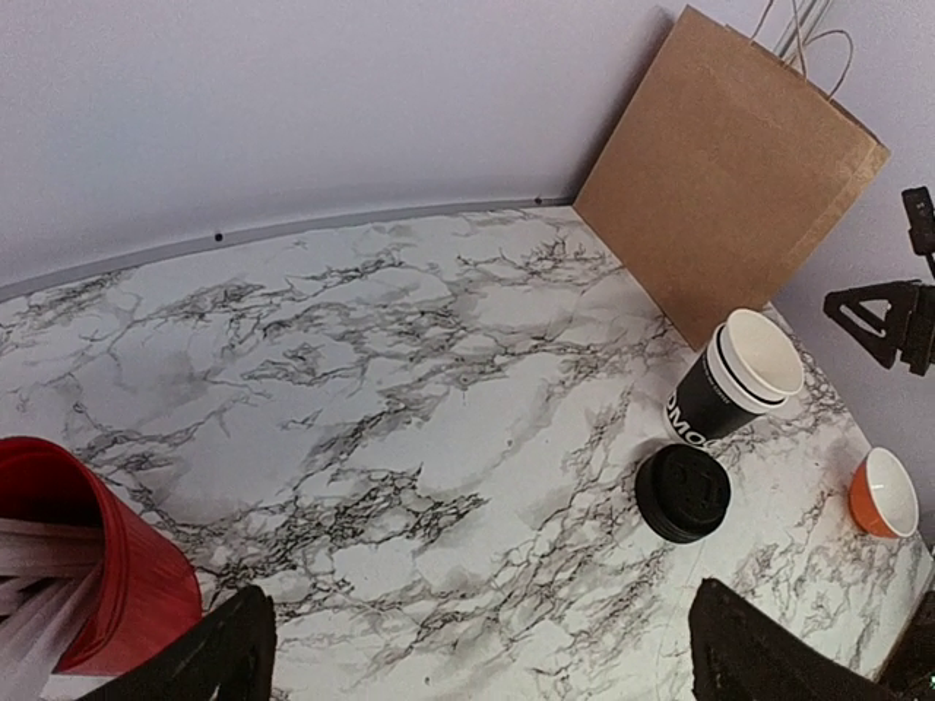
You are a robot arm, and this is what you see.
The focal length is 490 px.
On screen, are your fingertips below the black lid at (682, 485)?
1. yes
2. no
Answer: 1
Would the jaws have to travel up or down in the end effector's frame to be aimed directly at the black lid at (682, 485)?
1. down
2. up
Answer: 1
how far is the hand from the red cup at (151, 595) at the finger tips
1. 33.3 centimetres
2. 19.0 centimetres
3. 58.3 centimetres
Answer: 2
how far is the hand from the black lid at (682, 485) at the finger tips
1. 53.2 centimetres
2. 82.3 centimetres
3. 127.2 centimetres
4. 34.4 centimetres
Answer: 4
